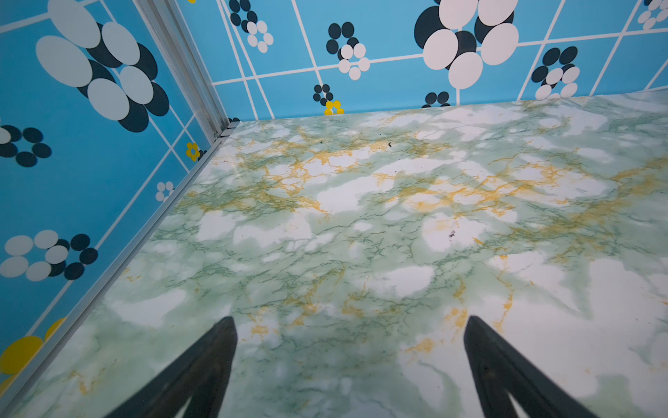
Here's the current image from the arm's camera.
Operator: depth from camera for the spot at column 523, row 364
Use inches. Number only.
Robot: 2.7
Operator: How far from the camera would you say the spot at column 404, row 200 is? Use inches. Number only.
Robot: 10.2
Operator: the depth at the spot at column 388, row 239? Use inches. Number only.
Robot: 8.8
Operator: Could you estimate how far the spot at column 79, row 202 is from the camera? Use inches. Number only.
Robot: 10.4
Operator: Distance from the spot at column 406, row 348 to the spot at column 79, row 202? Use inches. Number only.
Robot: 14.6
